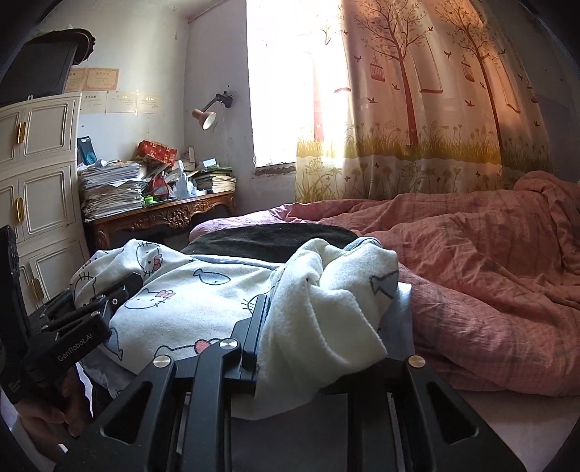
Can you tell how far the rumpled pink quilt seen at (471,261) is from the camera (inches)? Digits only.

11.2

For my depth test, please say which of the black cloth seen at (268,236) and the pants seen at (203,294) is the farther object.

black cloth

From the pants seen at (203,294), how far is the black cloth seen at (268,236) (inches)? Digits only.

5.0

Is the spot at pixel (179,180) in front of the spot at pixel (254,163), as seen from the camera? True or false?

True

Using depth, how far is the spot at pixel (249,331) from the rumpled pink quilt seen at (471,261) (inches)? Digits only.

14.9

Find the distance between the spot at pixel (309,288) and the camera. Report lengths in inches. Digits only.

3.3

Compare the spot at pixel (249,331) with the spot at pixel (245,169): which one is closer to the camera?

spot at pixel (249,331)

Camera-to-spot at pixel (212,156) range (inches)? Digits only.

55.1

